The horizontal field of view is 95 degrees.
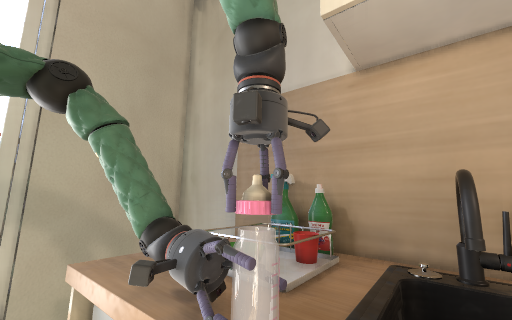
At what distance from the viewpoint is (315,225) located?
29.81 inches

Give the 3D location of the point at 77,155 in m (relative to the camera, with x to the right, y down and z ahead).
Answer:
(-0.755, -0.019, 0.997)

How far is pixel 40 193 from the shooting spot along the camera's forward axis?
2.938 ft

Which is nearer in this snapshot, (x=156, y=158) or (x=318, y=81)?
(x=318, y=81)

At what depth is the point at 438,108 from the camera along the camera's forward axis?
0.667m

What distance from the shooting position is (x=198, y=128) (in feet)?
4.440

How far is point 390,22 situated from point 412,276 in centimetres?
62.1

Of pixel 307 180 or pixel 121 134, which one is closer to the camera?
pixel 121 134

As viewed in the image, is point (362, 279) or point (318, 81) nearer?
point (362, 279)

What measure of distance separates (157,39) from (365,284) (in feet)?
4.899

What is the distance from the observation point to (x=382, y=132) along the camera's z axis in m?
0.748

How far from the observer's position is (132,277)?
0.278 meters

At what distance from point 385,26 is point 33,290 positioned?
4.700ft

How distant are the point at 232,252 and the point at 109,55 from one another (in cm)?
124.6

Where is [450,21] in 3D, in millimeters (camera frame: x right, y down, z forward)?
(486, -346, 588)

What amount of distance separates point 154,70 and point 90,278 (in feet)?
3.690

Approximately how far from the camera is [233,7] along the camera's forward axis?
307 mm

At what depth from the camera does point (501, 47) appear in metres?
0.604

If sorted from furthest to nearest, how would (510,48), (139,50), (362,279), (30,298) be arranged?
(139,50), (30,298), (510,48), (362,279)

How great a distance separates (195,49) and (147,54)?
316 mm

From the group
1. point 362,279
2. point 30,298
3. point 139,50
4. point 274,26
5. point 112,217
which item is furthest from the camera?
point 139,50

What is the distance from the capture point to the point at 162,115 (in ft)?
4.347

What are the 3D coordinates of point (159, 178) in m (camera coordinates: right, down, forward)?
(-0.524, 0.101, 1.281)
